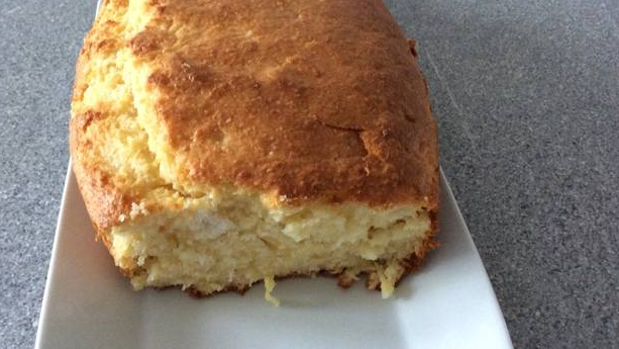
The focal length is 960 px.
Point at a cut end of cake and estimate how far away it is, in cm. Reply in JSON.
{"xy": [268, 242], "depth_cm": 33.4}
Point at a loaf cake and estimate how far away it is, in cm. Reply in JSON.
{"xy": [251, 115], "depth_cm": 32.8}
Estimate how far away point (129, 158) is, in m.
0.332
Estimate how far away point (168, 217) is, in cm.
32.0
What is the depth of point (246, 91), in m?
0.334
